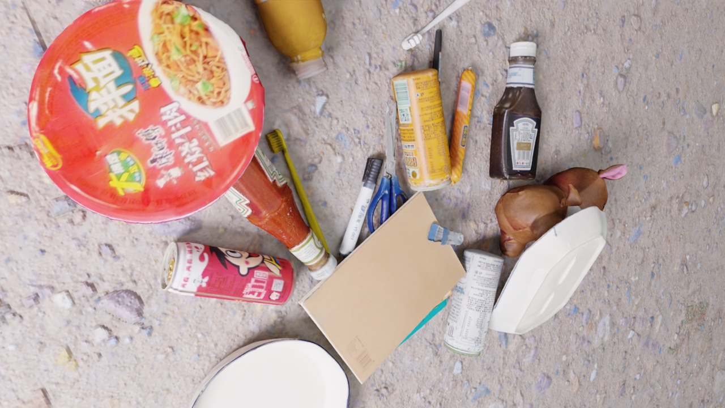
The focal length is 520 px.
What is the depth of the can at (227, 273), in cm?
55.2
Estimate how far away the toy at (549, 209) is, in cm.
78.1
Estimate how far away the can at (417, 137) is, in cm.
65.6
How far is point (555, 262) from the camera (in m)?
0.730
